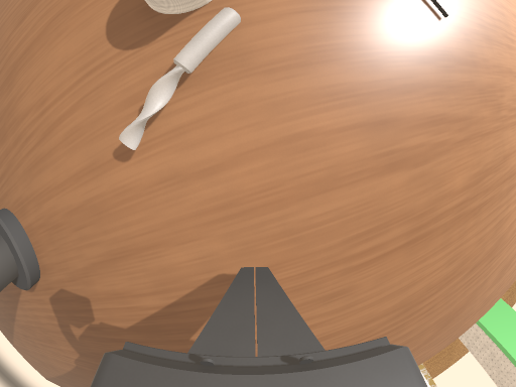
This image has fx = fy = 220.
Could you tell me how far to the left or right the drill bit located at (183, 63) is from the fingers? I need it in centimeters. Looks like 3 centimeters to the left.
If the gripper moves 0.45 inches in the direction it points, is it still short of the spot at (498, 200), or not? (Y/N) Y.
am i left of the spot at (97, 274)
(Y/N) N.
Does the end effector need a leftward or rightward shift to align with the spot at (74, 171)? It's left for the spot at (74, 171).
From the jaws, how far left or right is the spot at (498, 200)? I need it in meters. Estimate: 0.28 meters to the right.
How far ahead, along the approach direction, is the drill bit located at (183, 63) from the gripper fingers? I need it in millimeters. 12 millimeters or so.
